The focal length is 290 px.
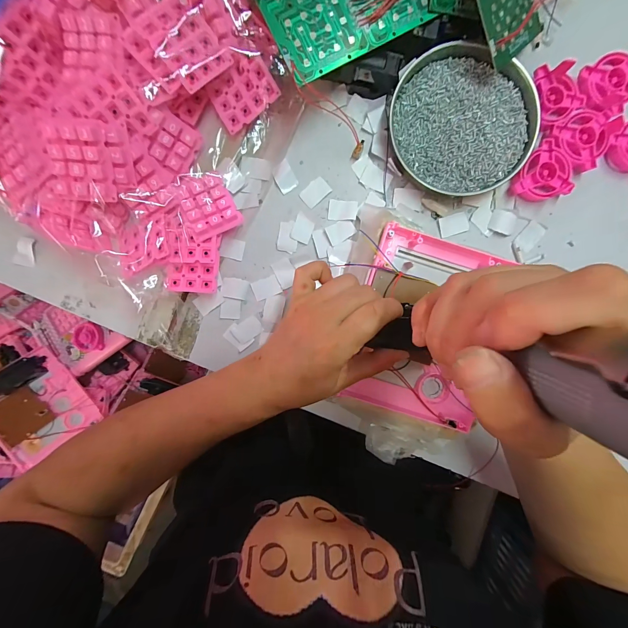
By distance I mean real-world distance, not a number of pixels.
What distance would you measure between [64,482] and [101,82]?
314 millimetres

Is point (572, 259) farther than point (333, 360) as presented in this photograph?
Yes

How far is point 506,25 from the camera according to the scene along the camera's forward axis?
256 millimetres

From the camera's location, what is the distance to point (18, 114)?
0.808ft

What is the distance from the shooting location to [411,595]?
0.18 metres

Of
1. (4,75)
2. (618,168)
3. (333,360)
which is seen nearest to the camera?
(333,360)

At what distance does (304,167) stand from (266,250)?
93mm

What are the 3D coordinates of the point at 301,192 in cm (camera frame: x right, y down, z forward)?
(-1.3, -12.4, 30.2)

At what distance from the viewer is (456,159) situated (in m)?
0.29

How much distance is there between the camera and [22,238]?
0.998 ft

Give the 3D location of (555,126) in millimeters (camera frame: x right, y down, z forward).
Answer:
(233, -182, 285)

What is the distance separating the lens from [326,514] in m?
0.23

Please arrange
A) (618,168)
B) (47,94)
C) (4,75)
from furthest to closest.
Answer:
(618,168), (47,94), (4,75)

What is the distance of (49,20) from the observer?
0.748 ft

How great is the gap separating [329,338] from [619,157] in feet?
1.13

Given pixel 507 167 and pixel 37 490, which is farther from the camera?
pixel 507 167

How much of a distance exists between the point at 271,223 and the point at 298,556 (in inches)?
10.91

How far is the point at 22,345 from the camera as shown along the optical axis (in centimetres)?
56.3

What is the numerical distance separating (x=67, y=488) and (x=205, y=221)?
0.24m

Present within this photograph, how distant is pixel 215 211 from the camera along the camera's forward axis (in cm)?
27.6

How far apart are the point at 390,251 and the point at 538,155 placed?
0.18 meters

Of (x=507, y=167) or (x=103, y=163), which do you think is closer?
(x=103, y=163)

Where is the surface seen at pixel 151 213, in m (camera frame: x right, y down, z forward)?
(-0.153, -0.094, 0.277)
